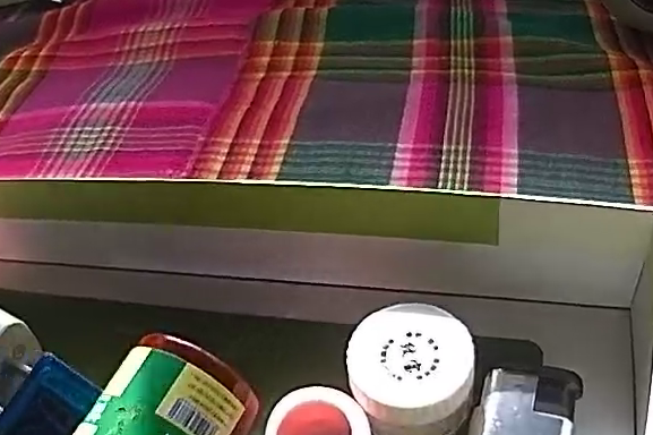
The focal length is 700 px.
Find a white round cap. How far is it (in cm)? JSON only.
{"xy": [409, 351], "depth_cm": 14.4}
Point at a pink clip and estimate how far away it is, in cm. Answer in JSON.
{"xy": [315, 414], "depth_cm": 14.1}
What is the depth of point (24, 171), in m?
0.247
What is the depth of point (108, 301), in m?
0.193
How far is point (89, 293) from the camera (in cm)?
19.6
